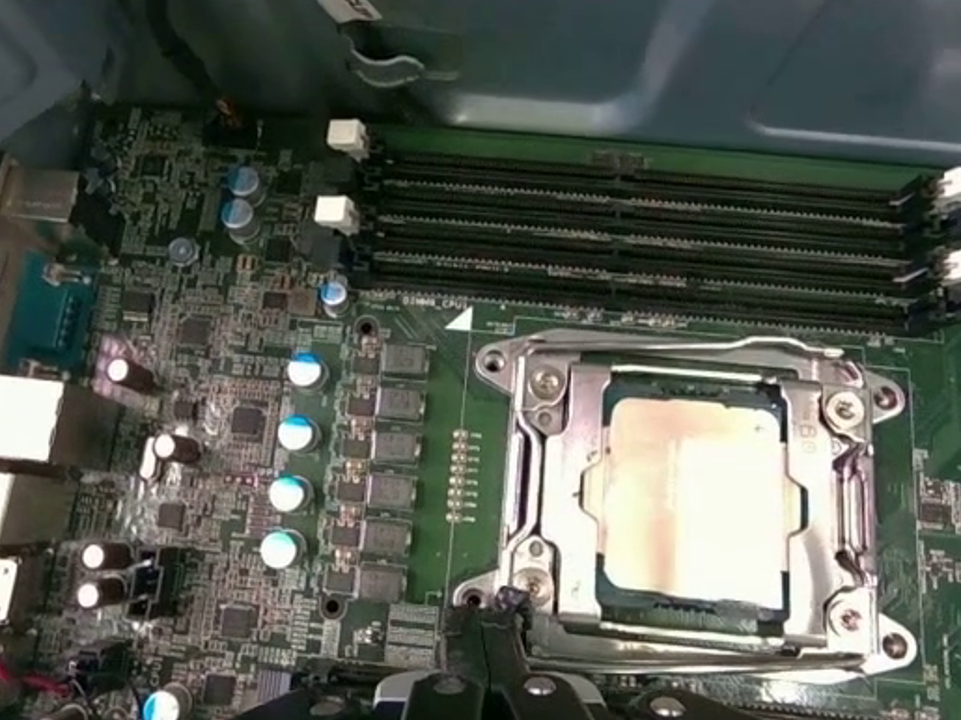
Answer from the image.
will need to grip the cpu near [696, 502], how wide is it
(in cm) 4.6 centimeters or so.
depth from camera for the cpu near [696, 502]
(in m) It's about 0.166 meters away.
